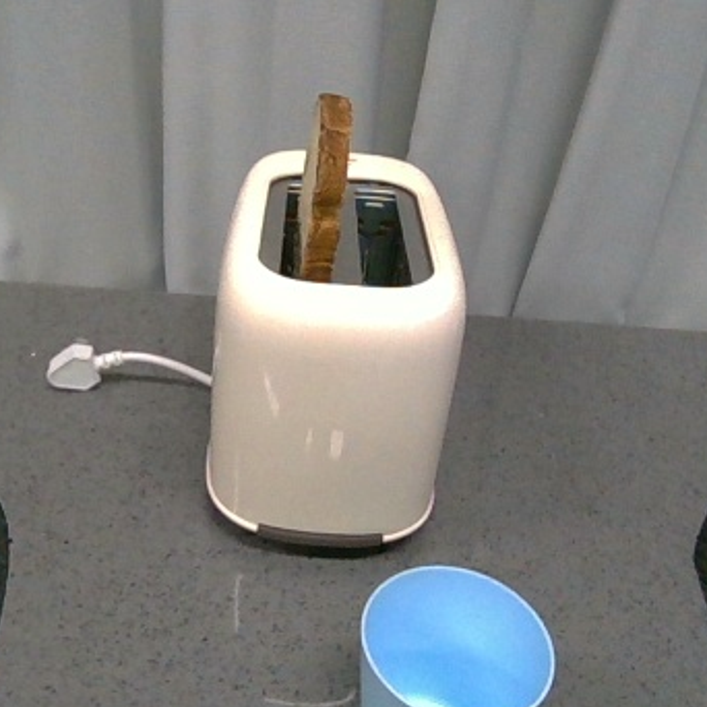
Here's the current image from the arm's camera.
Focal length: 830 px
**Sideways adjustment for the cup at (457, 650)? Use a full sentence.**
To be in line with the cup at (457, 650), the fingertips should slide 75 millimeters to the right.

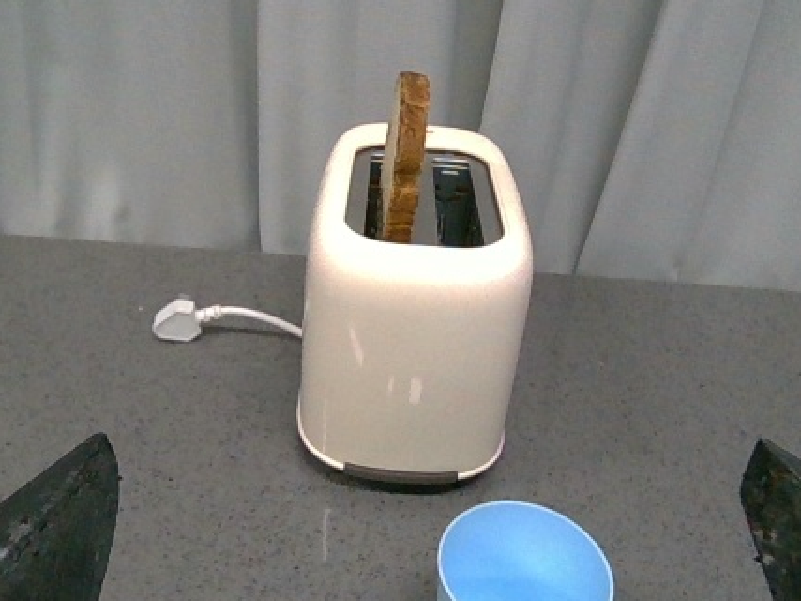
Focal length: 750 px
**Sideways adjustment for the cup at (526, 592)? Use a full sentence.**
To be in line with the cup at (526, 592), the fingertips should slide 76 millimeters to the right.

